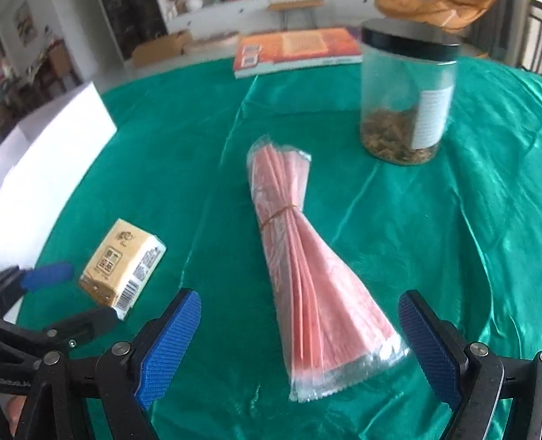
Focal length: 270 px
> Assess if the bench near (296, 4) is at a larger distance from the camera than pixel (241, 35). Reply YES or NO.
NO
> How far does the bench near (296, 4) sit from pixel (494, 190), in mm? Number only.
2545
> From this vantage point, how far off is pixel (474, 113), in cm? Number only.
24.6
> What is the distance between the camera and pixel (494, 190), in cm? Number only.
17.9
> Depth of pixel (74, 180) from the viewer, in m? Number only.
0.312
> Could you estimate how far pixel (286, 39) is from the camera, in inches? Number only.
16.0
